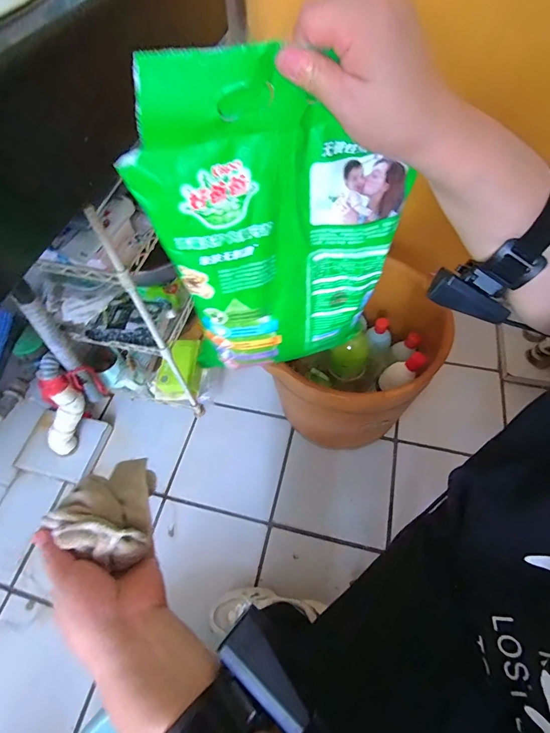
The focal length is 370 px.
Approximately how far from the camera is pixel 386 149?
0.839 feet

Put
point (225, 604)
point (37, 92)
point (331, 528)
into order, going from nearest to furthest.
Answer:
point (37, 92) → point (225, 604) → point (331, 528)

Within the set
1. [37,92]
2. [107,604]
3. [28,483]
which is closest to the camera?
[107,604]

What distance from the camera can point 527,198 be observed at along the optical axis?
272mm

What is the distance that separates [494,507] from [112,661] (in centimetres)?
28.9

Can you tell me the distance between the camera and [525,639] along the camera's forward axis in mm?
265

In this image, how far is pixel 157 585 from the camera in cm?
28.9

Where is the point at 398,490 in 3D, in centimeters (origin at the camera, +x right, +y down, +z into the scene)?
(27.1, 27.2, 80.4)

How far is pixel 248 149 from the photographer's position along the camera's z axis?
28.8cm

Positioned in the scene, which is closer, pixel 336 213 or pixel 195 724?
pixel 195 724

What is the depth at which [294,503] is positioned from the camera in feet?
2.826

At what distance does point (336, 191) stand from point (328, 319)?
162 mm

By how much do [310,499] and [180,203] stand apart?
0.749 meters

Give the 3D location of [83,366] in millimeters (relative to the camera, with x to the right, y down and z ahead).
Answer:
(-413, 1, 790)

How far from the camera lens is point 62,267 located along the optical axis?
562 millimetres

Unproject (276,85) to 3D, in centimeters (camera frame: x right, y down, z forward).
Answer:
(0.1, -19.7, 25.8)

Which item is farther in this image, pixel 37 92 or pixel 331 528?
pixel 331 528

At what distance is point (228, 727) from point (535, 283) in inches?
15.01

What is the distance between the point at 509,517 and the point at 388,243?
0.268 m

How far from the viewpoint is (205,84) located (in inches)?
9.67

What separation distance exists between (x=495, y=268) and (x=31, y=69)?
0.545m

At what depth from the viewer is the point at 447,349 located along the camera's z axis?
0.634 meters

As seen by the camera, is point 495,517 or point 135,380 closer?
point 495,517
